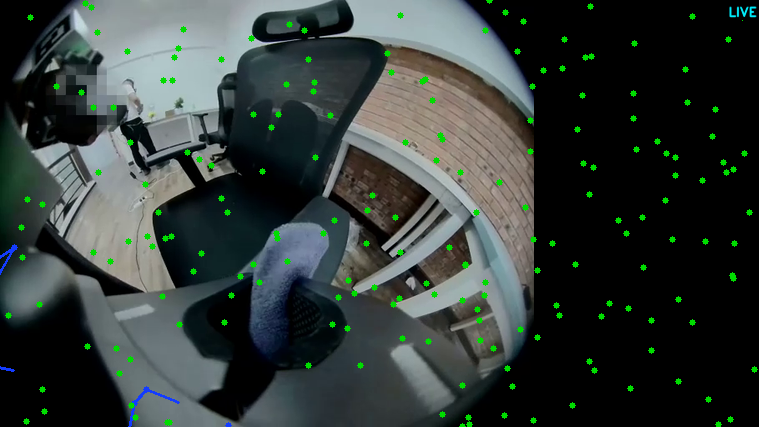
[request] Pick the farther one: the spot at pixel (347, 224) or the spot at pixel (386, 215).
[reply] spot at pixel (386, 215)
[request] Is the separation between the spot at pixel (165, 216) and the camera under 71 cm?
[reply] Yes
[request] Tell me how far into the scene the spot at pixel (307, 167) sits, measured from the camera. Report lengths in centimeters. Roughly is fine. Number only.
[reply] 34
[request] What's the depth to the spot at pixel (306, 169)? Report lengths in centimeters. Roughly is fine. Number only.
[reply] 35
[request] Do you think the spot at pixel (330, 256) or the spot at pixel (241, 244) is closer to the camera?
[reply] spot at pixel (330, 256)
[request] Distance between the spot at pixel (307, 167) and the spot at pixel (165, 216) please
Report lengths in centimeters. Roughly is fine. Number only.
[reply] 51
